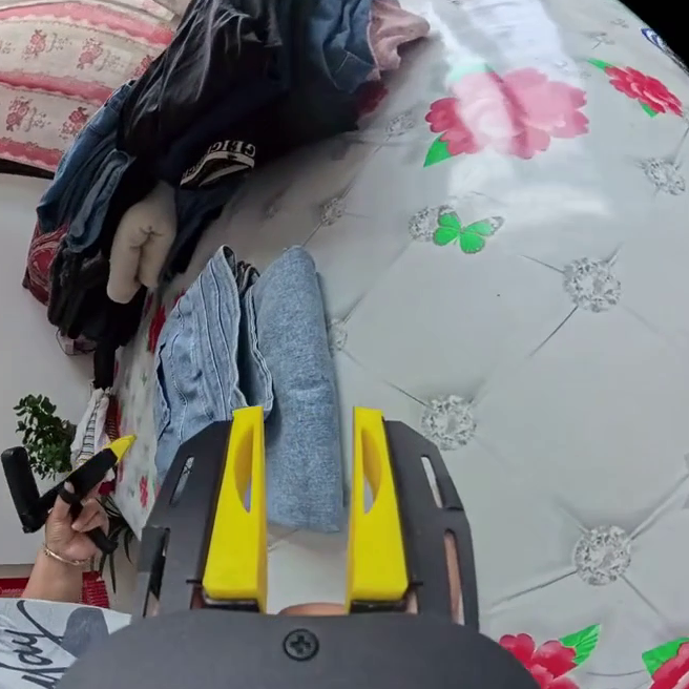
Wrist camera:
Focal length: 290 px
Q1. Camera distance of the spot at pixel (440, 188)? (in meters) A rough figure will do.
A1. about 0.20 meters

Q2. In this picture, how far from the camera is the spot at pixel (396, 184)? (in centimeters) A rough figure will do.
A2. about 23 centimeters

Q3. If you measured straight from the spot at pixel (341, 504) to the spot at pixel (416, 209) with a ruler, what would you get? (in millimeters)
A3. about 212 millimeters

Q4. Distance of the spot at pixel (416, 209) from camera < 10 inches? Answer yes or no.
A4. yes

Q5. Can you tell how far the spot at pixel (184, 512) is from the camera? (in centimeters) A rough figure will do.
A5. about 6 centimeters

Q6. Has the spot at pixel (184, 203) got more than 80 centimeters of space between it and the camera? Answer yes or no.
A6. no

